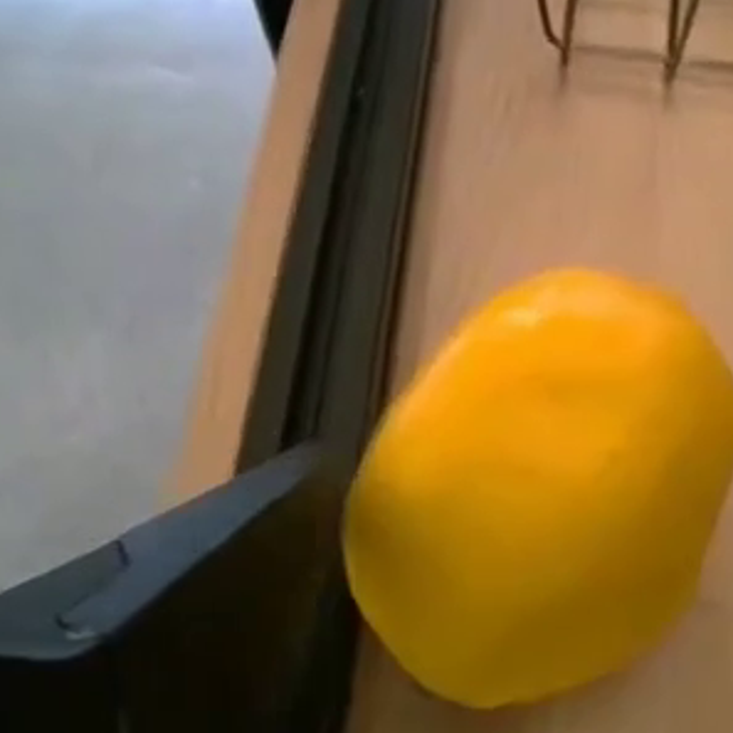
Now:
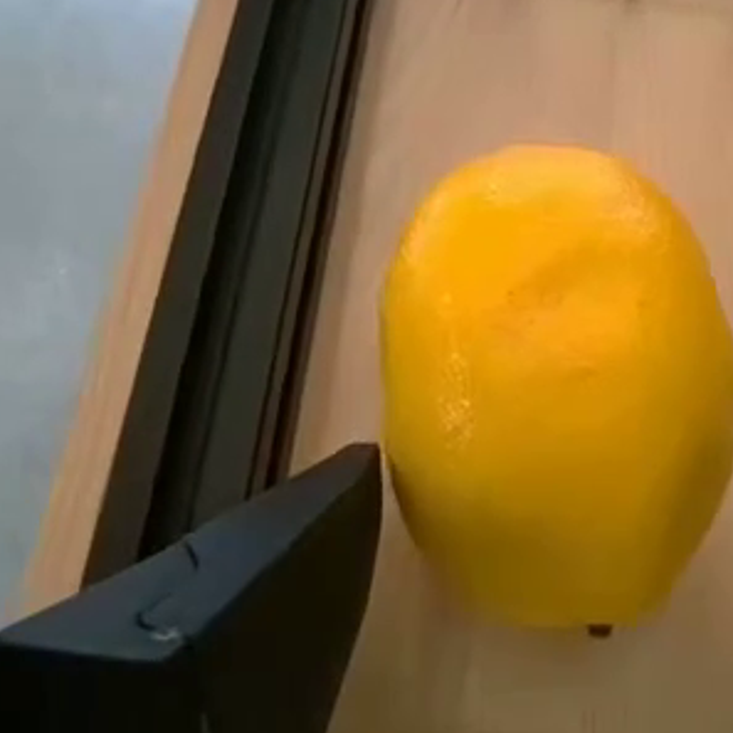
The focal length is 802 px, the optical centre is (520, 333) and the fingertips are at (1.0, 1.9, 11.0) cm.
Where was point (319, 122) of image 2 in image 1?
[389, 231]
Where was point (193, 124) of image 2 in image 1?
[277, 239]
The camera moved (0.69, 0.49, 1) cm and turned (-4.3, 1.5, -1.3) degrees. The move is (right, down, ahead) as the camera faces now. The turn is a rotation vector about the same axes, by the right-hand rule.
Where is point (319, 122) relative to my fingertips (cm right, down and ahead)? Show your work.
Same point in image 1: (389, 231)
Lens distortion: small
With the camera's turn undone = (389, 231) rotated by (4.3, -1.5, 1.3) degrees = (369, 165)
Disparity in x = 369 - 319 = 50 px
Pixels from centre = 369 - 520 = -151 px
Depth = (focal length * move right - pixels from centre * move ahead) / disparity = (802 * 0.69 - (-151) * 1) / 50 = (553.38 - (-151)) / 50 = 704.38 / 50 = 14.1 cm
Right of the camera = (x - centre x) * depth / focal length = (319 - 520) * 14.1 / 802 = -3.5 cm
Down from the camera = (y - centre y) * depth / focal length = (122 - 333) * 14.1 / 802 = -3.7 cm
Offset = (right, down, depth) - fingertips = (-3.5, -3.7, 14.1) - (1.0, 1.9, 11.0) = (-4.5, -5.6, 3.1) cm
If I closed now, would that point be between the fingertips? no
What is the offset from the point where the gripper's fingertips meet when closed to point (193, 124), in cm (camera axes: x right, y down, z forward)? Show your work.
Same point in image 1: (277, 239)
Lens distortion: small
With the camera's turn undone = (277, 239) rotated by (4.3, -1.5, 1.3) degrees = (254, 170)
Disparity in x = 254 - 193 = 61 px
Pixels from centre = 254 - 520 = -266 px
Depth = (focal length * move right - pixels from centre * move ahead) / disparity = (802 * 0.69 - (-266) * 1) / 61 = (553.38 - (-266)) / 61 = 819.38 / 61 = 13.4 cm
Right of the camera = (x - centre x) * depth / focal length = (193 - 520) * 13.4 / 802 = -5.5 cm
Down from the camera = (y - centre y) * depth / focal length = (124 - 333) * 13.4 / 802 = -3.5 cm
Offset = (right, down, depth) - fingertips = (-5.5, -3.5, 13.4) - (1.0, 1.9, 11.0) = (-6.5, -5.4, 2.4) cm
If I closed now, would that point be between the fingertips? no
